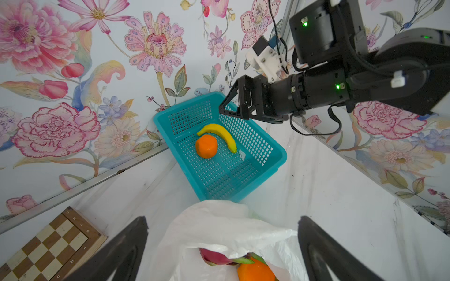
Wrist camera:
- Can you confirm whether the orange at <207, 145> is narrower than 3.9 cm? (Y/N)
= N.
- Work out the camera-relative left/right, up/down and forward/back move that takes the yellow banana at <216, 129> to the spot where the orange at <207, 145> is. Answer in centimeters. No need to be exact.
= left 3, down 5, back 8
